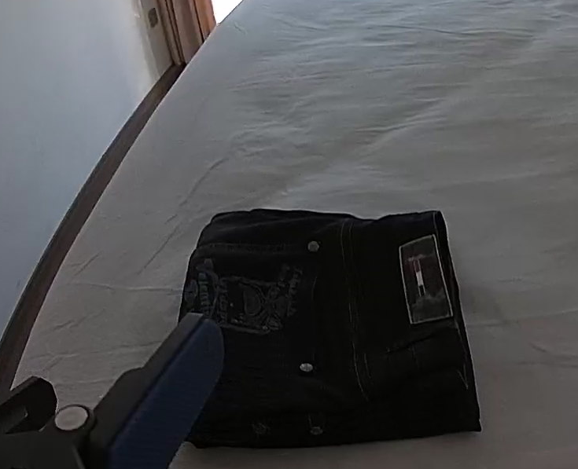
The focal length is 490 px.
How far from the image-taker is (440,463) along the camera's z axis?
1.026 feet

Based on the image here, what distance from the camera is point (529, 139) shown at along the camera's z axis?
58.3cm

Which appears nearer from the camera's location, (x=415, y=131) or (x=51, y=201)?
(x=415, y=131)

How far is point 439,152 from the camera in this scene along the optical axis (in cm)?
59.9

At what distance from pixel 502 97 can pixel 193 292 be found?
558mm

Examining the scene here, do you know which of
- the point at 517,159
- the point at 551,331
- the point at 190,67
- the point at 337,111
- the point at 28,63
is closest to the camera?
the point at 551,331

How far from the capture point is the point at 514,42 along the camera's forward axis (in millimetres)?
840

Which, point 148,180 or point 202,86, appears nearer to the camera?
point 148,180

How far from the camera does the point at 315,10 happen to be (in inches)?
44.66

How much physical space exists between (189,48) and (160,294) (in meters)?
2.362

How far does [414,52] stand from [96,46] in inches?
62.36

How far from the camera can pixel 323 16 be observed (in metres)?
1.094

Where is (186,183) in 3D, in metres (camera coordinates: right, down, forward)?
(-0.140, -0.065, 0.643)

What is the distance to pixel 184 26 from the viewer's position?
246.0cm

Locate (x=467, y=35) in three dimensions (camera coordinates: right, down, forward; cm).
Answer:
(35.9, -41.4, 89.2)

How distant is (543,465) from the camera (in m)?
0.286

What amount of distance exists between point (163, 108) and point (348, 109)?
0.343 meters

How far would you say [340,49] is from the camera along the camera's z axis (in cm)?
91.4

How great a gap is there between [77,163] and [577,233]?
1.828m

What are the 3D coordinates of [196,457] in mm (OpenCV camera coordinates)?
(-83, 178, 357)

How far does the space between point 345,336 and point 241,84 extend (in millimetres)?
607

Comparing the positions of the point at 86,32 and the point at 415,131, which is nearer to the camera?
the point at 415,131

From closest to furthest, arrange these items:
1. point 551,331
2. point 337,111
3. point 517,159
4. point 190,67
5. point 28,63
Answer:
point 551,331 → point 517,159 → point 337,111 → point 190,67 → point 28,63
